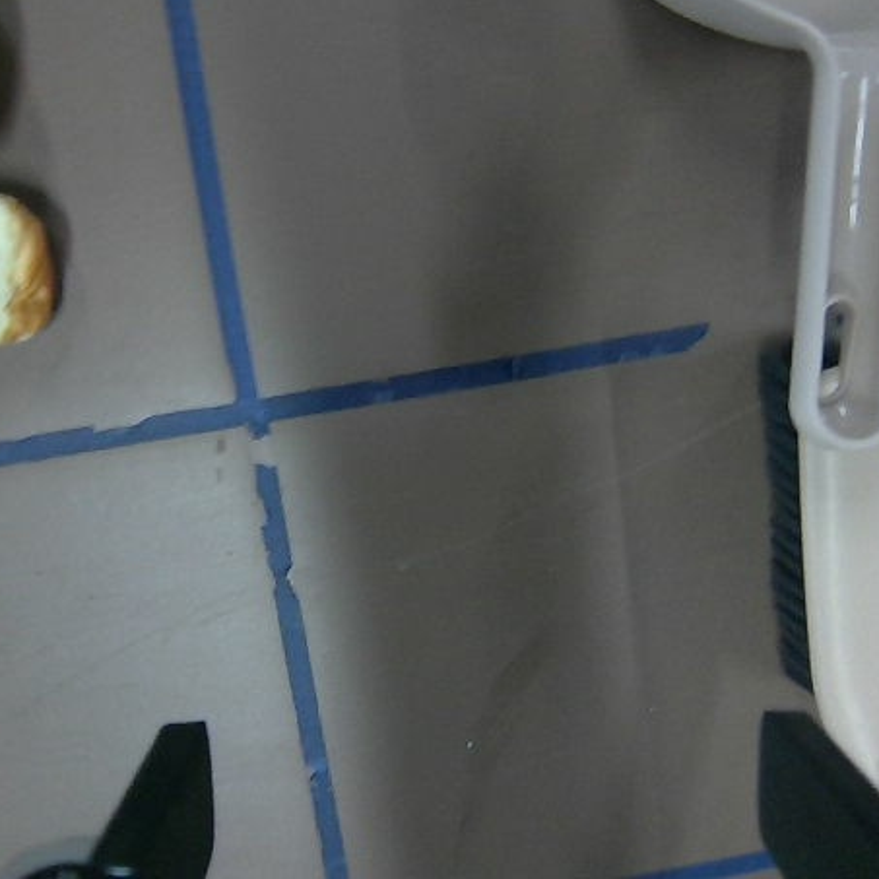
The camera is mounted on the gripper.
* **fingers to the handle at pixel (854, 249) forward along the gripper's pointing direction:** 13.6 centimetres.
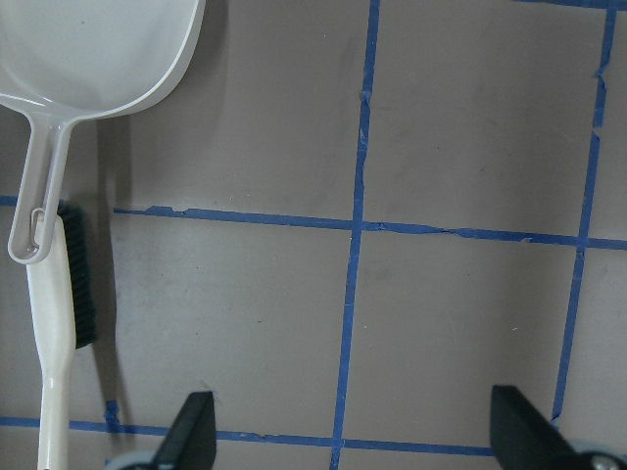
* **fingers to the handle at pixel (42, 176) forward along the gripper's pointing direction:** 23.7 centimetres.
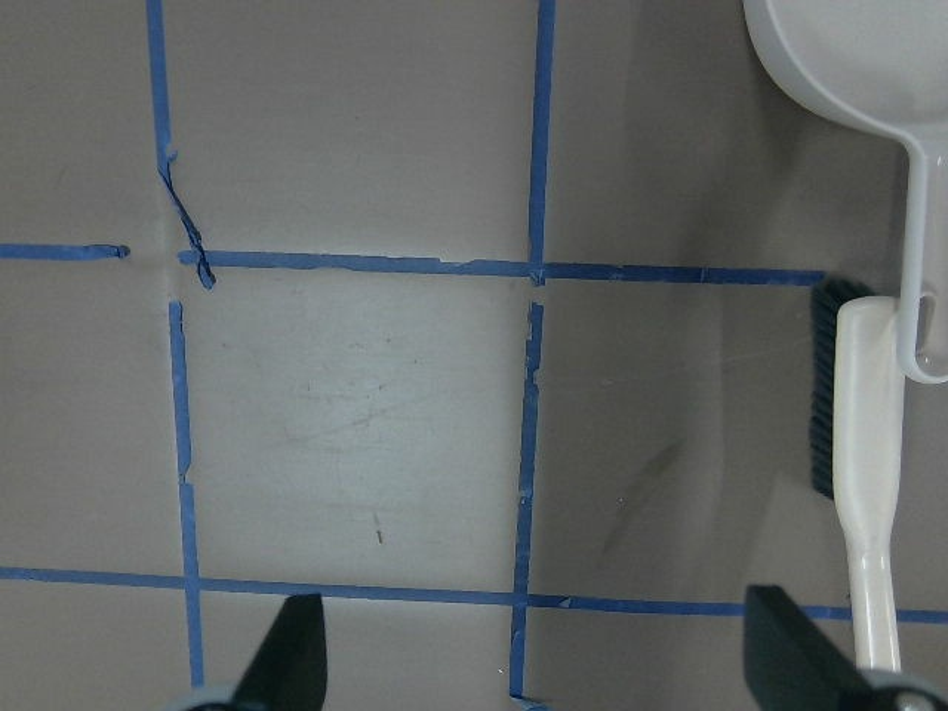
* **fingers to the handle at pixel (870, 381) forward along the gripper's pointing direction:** 24.4 centimetres.
